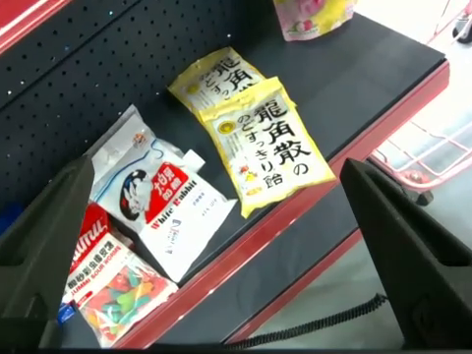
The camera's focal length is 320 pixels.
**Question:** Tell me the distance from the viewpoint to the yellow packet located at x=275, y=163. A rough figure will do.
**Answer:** About 444 mm.

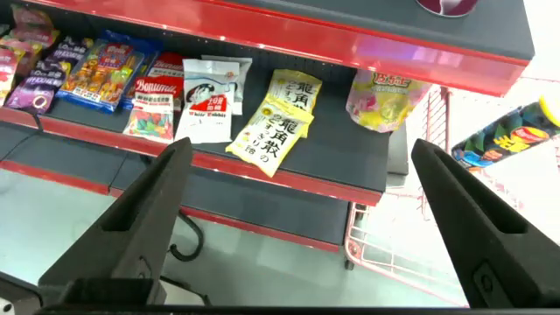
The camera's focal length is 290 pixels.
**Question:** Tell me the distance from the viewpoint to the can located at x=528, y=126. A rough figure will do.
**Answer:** About 431 mm.

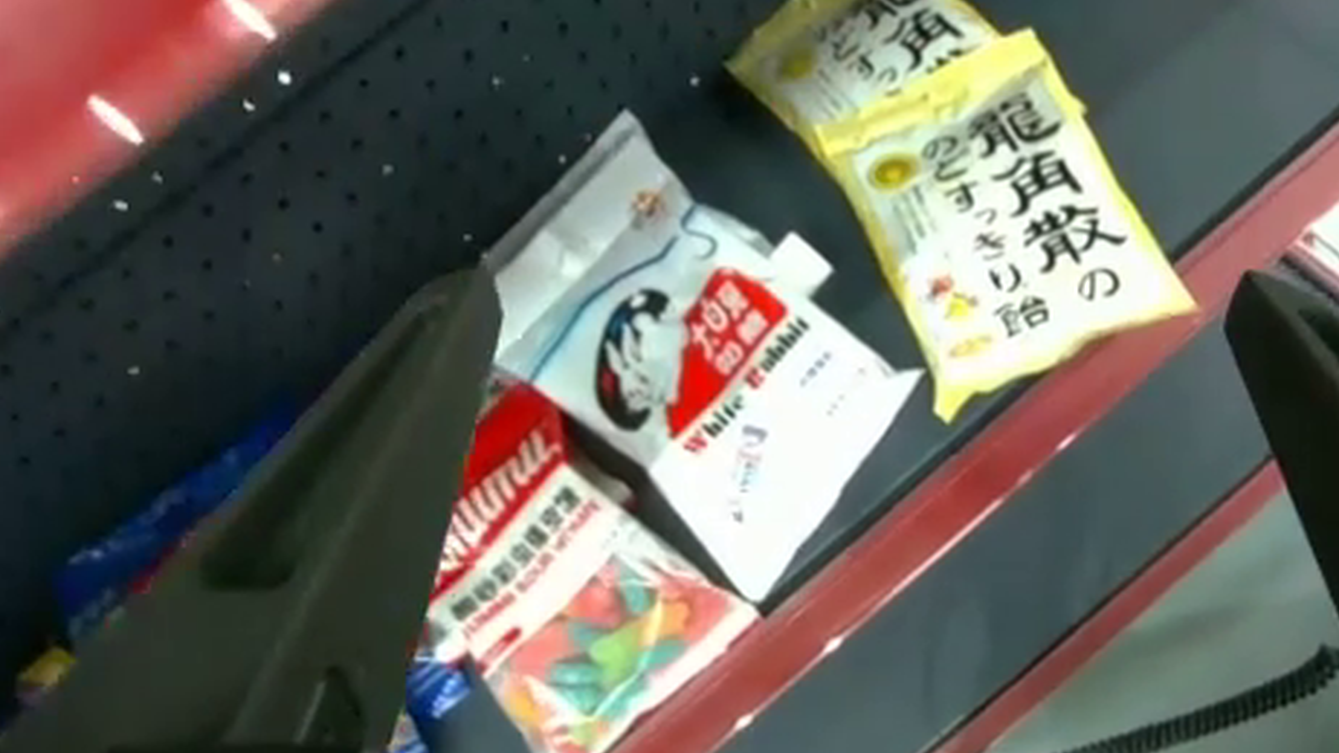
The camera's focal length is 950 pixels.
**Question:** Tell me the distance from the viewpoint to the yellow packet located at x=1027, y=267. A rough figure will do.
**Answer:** About 472 mm.

